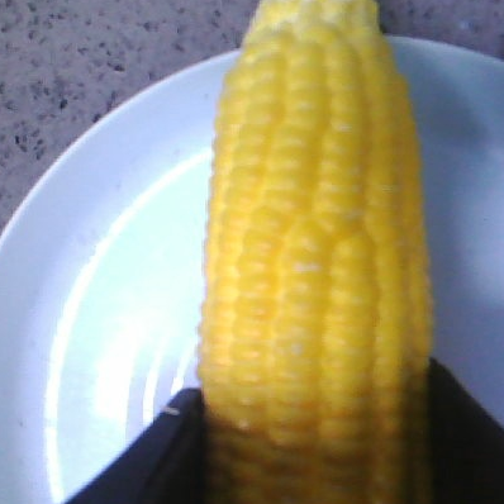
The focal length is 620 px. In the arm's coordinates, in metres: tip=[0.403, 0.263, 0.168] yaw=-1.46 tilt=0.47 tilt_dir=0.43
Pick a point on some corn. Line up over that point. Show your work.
Corn: pixel (315, 329)
Spot straight below the gripper: (323, 432)
Offset right in the image ≈ 0.002 m
Offset up in the image ≈ 0.020 m
Image right, in the arm's axes = (cos(yaw), sin(yaw)) = (cos(-1.46), sin(-1.46)) = (0.111, -0.994)
Image up, in the arm's axes = (-sin(yaw), cos(yaw)) = (0.994, 0.111)
Move = offset right * image right + offset up * image up = 0.002 * (0.111, -0.994) + 0.020 * (0.994, 0.111) = (0.020, 0.000) m
Target = tip + move = (0.403, 0.263) + (0.020, 0.000) = (0.423, 0.263) m
Length of the move = sqrt(0.020^2 + 0.000^2) = 0.02000 m
Lined up to begin with (within 0.02 m)? 0.02000 >= 0.02, so no
